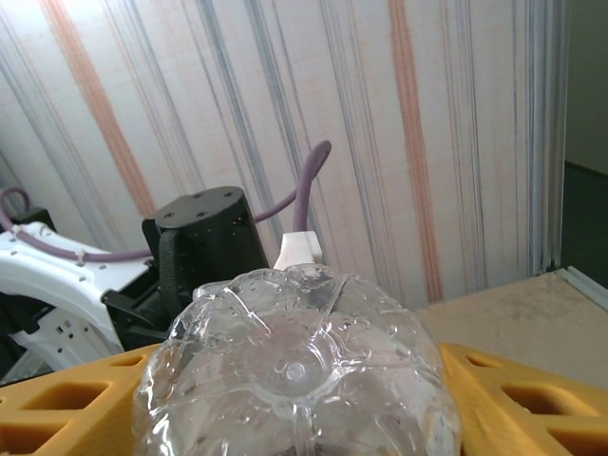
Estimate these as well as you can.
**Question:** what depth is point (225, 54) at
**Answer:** ~617 mm

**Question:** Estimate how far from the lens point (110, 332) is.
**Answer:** ~300 mm

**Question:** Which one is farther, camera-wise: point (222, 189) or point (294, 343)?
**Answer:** point (222, 189)

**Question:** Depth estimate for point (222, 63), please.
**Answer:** ~622 mm

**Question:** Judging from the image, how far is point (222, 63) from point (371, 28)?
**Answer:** ~255 mm

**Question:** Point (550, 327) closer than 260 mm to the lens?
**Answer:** no

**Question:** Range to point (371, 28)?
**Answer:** ~617 mm

